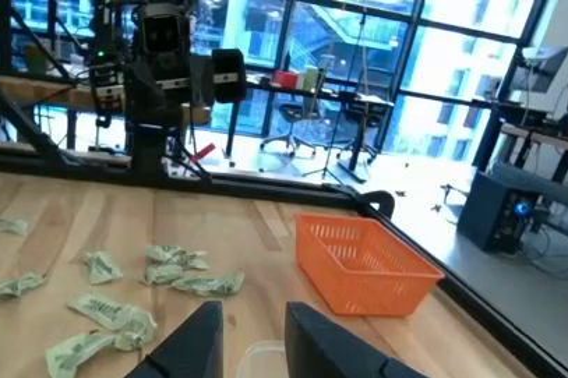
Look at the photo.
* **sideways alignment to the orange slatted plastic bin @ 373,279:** 13.3 cm right
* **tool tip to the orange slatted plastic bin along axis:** 29.9 cm
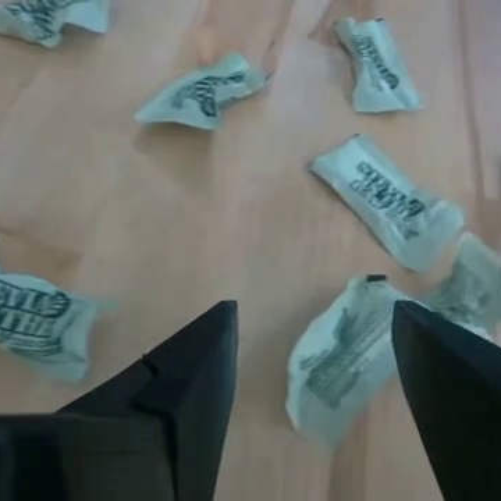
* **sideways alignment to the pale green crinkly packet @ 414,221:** 4.0 cm right
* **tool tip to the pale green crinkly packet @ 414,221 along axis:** 7.5 cm
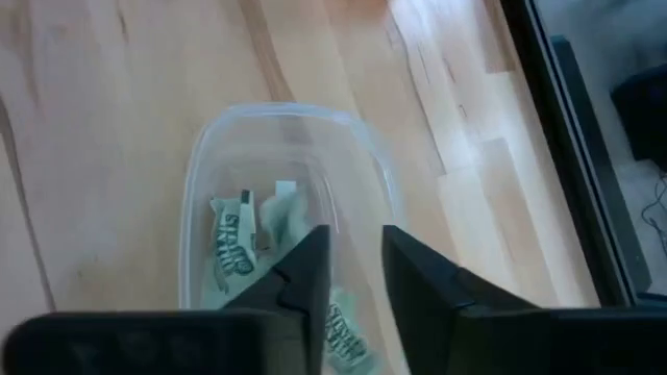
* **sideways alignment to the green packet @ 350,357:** 0.2 cm left
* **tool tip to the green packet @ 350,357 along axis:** 2.1 cm
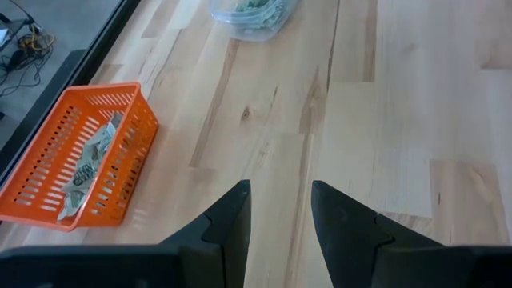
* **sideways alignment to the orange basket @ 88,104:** 21.6 cm left
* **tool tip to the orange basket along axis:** 21.1 cm
